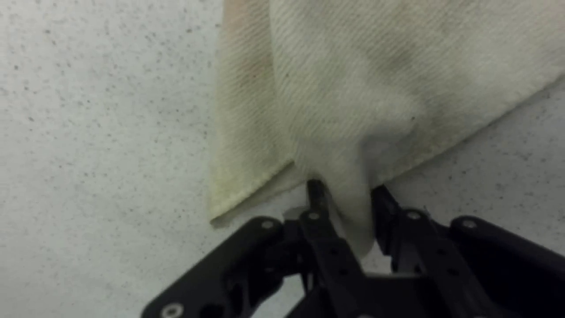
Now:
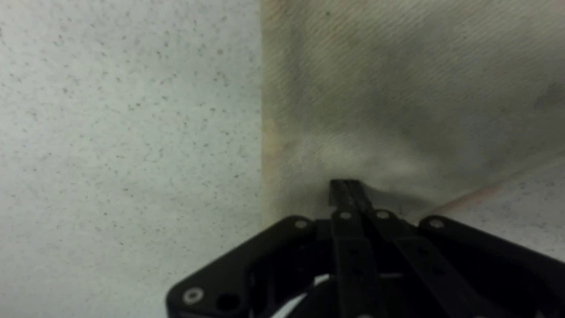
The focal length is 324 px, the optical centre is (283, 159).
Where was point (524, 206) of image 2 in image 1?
[515, 125]
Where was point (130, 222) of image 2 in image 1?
[46, 85]
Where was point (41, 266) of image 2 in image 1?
out of view
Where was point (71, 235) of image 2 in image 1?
out of view
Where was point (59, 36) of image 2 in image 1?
out of view
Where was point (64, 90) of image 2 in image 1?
out of view
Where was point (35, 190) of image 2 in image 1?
out of view
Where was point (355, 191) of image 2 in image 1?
on the gripper
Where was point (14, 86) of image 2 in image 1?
out of view
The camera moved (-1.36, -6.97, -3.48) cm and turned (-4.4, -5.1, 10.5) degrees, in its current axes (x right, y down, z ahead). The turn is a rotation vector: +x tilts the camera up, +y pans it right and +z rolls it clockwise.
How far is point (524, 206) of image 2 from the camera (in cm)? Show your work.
In image 1: (515, 125)
Lens distortion: small
Without the rotation = (515, 125) rotated by (4.4, 5.1, -10.5) degrees = (552, 48)
Shift in y = 48 - 206 = -158 px
Pixels from centre = 48 - 159 = -111 px
Depth = (focal length * move down - pixels from centre * move ahead) / shift = (324 * (-6.97) - (-111) * (-3.48)) / (-158) = (-2258.28 - 386.28) / (-158) = -2644.56 / (-158) = 16.7 cm
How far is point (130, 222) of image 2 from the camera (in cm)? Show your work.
In image 1: (46, 85)
Lens distortion: small
Without the rotation = (46, 85) rotated by (4.4, 5.1, -10.5) degrees = (73, 104)
Shift in y = 104 - 222 = -118 px
Pixels from centre = 104 - 159 = -55 px
Depth = (focal length * move down - pixels from centre * move ahead) / shift = (324 * (-6.97) - (-55) * (-3.48)) / (-118) = (-2258.28 - 191.4) / (-118) = -2449.68 / (-118) = 20.8 cm
